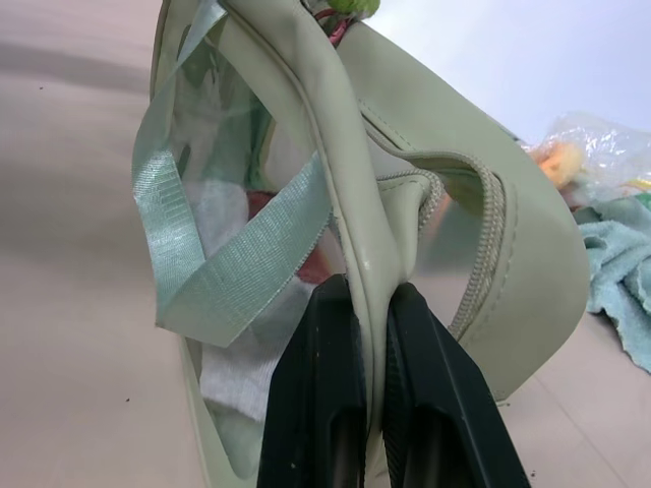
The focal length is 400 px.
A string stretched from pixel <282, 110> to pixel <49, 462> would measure 167 millimeters.
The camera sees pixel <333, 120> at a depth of 95 millimeters.
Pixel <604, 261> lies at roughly 380 millimeters from the camera.
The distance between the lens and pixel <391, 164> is 110 millimeters.
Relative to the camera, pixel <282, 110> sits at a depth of 120 millimeters.
